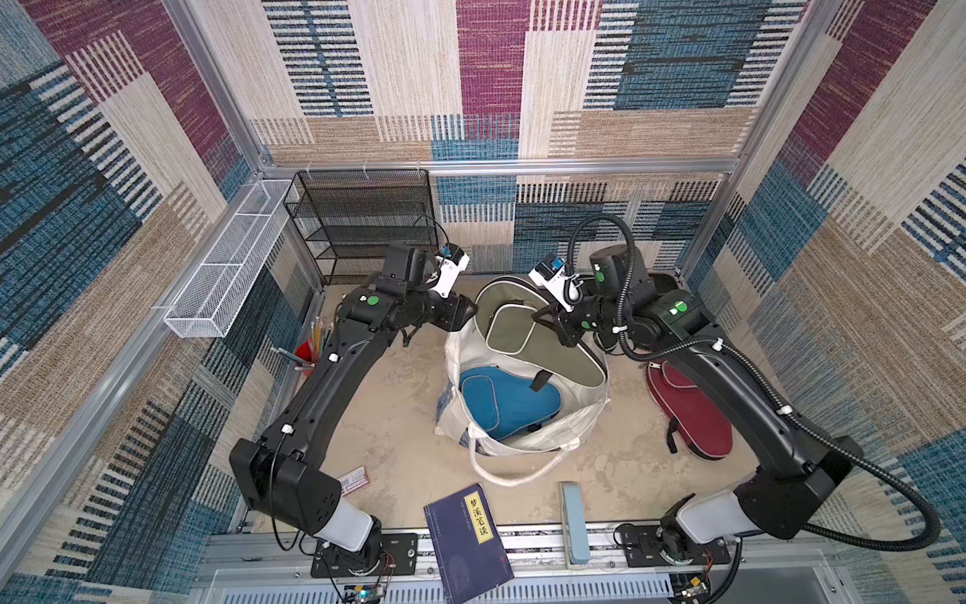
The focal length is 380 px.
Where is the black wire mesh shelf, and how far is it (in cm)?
(340, 209), 107.5 cm
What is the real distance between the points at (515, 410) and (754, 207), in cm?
76.6
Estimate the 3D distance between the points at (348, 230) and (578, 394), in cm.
79.6
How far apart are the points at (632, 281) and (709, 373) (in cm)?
14.3
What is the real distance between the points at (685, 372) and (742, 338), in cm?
66.7
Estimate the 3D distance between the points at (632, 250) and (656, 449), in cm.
58.5
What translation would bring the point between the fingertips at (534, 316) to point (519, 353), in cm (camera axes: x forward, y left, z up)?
6.7, 2.2, -7.6
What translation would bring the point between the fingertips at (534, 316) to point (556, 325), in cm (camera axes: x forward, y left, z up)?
-10.3, -2.2, -1.4
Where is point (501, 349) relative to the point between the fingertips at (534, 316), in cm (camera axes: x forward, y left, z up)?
6.4, 5.9, -6.8
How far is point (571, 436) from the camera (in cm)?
66.1
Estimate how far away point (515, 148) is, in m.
0.941
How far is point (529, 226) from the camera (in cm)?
113.1
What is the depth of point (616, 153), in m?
0.961
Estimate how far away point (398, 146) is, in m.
0.927
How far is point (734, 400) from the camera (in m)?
0.445
